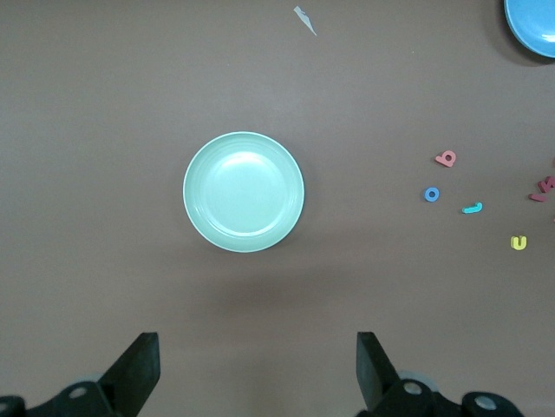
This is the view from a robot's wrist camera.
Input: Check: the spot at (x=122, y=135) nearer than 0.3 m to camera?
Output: nope
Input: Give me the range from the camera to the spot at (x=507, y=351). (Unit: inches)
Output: 24.8
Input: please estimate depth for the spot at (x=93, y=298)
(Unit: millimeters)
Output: 592
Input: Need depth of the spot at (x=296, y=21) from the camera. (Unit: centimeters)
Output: 53.9
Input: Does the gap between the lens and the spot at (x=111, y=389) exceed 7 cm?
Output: yep
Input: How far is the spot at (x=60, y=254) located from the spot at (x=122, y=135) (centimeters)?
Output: 23.6
